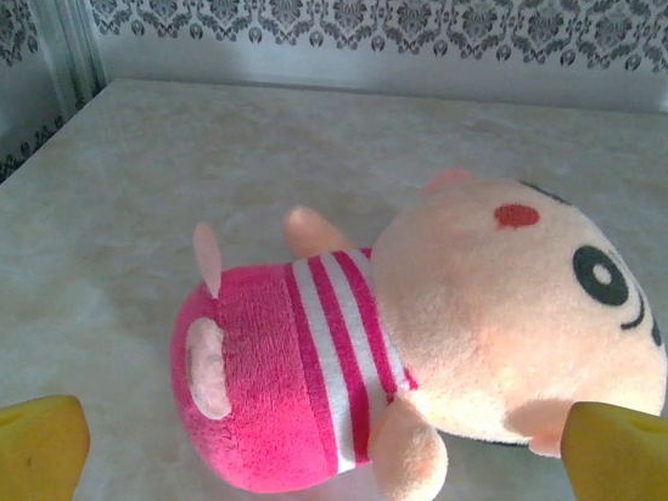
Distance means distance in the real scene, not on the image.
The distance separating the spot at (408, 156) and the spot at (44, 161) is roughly 28.1 centimeters.
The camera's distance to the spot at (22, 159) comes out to 43.6 centimeters.
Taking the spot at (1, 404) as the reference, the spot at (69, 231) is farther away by 9.0 centimeters.
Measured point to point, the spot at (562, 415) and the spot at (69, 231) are 28.4 centimeters apart.
